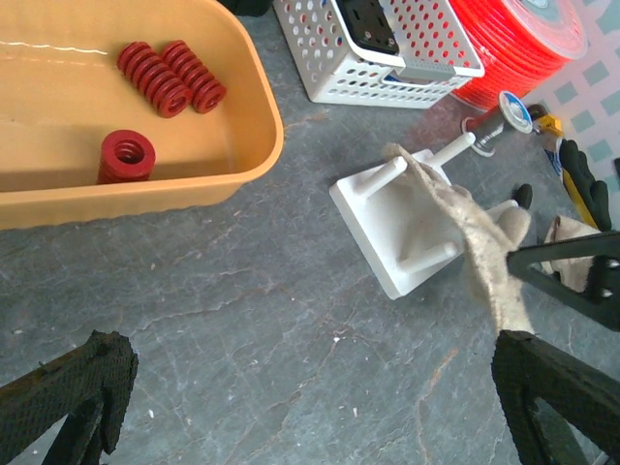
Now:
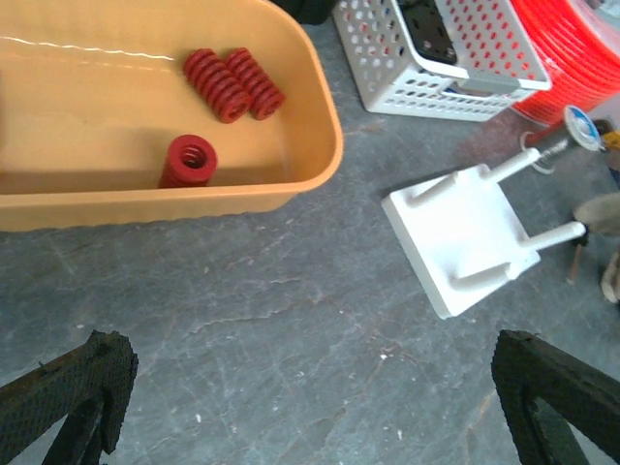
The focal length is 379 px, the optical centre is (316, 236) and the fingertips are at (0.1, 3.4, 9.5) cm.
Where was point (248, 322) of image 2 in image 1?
[199, 315]
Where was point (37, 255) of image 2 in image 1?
out of view
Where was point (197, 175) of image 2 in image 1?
[135, 170]
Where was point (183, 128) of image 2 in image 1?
[120, 124]
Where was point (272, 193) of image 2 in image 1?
[216, 184]
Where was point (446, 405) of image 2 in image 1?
[398, 380]
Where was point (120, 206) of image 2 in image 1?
[55, 206]
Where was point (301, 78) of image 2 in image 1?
[241, 71]
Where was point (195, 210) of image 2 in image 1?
[137, 206]
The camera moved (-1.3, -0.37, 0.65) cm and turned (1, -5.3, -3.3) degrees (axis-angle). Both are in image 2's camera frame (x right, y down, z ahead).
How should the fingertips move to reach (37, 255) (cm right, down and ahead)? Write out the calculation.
In image 1: out of view, so can't triangulate
Estimated depth: about 21.9 cm
Right of the camera: about -16.4 cm
Down from the camera: about 1.1 cm
Offset = (right, down, depth) - fingertips = (-16.4, 1.1, 21.9) - (0.1, 3.4, 9.5) = (-16.5, -2.3, 12.4) cm
Between the fingers? no
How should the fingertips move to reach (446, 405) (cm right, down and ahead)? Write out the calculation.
In image 1: (398, 380)
Lens distortion: small
Corrected for the turn = (398, 380) rotated by (-1, 5.3, 3.3) degrees = (427, 397)
Shift in x = 427 - 446 = -19 px
Pixels from centre = 427 - 316 = 111 px
Depth = (focal length * move right - pixels from centre * move ahead) / shift = (379 * (-1.3) - 111 * 0.65) / (-19) = (-492.7 - 72.15) / (-19) = -564.85 / (-19) = 29.7 cm
Right of the camera = (x - centre x) * depth / focal length = (446 - 316) * 29.7 / 379 = 10.2 cm
Down from the camera = (y - centre y) * depth / focal length = (405 - 236) * 29.7 / 379 = 13.2 cm
Offset = (right, down, depth) - fingertips = (10.2, 13.2, 29.7) - (0.1, 3.4, 9.5) = (10.1, 9.8, 20.2) cm
Between the fingers? no
